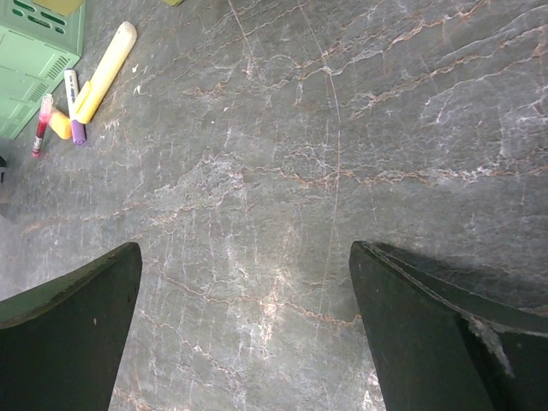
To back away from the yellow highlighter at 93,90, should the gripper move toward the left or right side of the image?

Right

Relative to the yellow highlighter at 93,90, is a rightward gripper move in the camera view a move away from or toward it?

Away from

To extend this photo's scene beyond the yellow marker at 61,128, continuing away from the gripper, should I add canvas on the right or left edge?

Left

